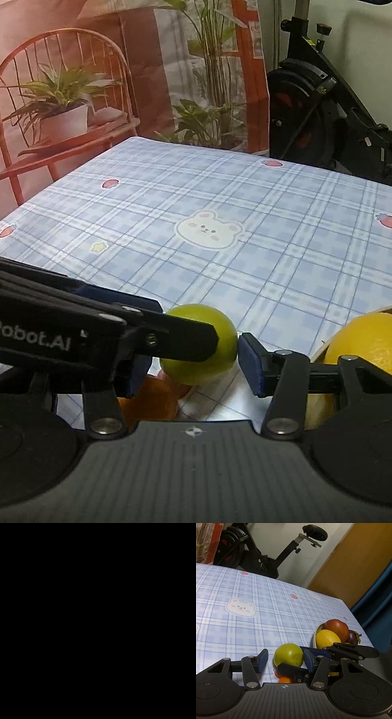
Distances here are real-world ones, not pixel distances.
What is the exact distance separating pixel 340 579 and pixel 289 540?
29.89 inches

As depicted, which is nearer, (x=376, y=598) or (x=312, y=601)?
(x=312, y=601)

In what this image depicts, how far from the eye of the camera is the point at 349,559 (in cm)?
49.6

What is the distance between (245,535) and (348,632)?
3.393 ft

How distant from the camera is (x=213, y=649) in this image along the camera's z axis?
13.1 centimetres

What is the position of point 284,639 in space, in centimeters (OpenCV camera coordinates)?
(-1.9, 3.7, 21.8)

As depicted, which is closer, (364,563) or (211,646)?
(211,646)

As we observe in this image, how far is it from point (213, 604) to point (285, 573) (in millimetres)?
1137

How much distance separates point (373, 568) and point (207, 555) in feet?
3.990

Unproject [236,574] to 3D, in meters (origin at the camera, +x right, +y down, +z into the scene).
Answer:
(-0.170, -0.142, 0.284)

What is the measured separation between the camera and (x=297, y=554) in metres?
1.051

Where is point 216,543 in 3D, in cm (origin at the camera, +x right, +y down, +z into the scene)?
(-63.8, -67.8, 61.3)

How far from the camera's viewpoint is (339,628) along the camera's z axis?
24.5 centimetres

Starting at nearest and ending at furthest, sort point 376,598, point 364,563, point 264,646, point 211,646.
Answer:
point 211,646 < point 264,646 < point 364,563 < point 376,598

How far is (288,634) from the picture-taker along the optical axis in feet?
0.767

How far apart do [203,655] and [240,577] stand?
244 millimetres

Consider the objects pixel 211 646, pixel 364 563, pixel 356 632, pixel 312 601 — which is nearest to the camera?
pixel 211 646

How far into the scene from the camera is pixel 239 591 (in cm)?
24.2

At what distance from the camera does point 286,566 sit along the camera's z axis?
3.747ft

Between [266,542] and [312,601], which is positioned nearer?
[312,601]

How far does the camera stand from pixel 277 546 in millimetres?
992

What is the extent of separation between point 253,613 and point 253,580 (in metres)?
0.143

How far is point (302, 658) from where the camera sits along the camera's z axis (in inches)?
6.13
